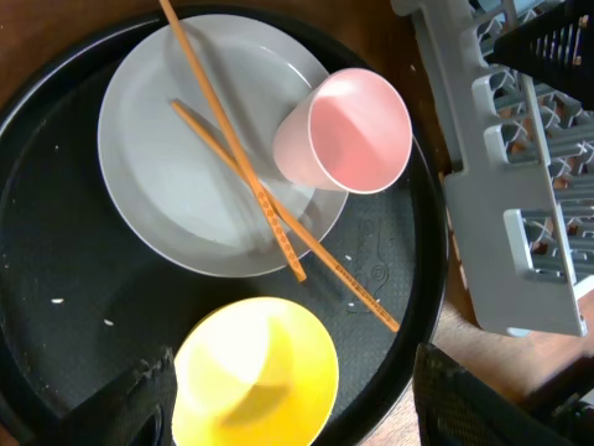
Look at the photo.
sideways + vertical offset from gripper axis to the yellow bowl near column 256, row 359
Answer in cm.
Left by 3cm, then down by 16cm.
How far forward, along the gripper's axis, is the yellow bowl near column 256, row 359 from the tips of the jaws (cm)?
16cm.
